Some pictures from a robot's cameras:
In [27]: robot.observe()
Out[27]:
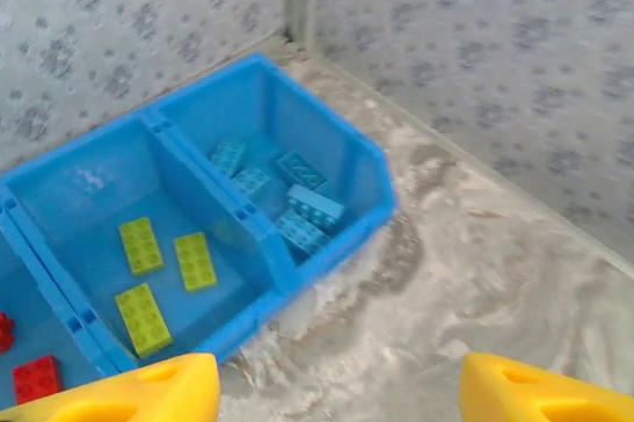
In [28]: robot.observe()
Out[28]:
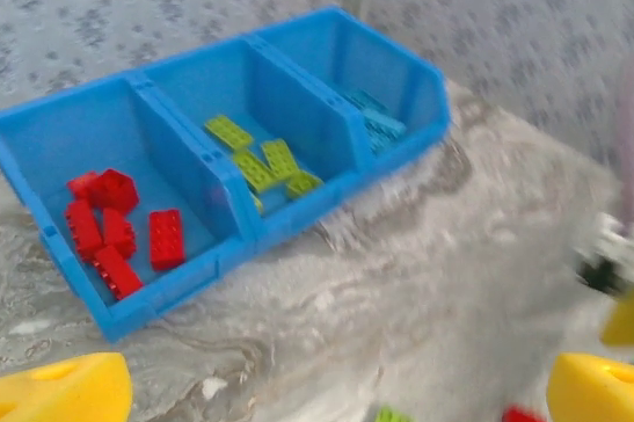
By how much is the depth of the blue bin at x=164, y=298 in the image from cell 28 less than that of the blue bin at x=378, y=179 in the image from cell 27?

8.1 cm

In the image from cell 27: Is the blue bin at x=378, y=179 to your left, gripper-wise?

nope

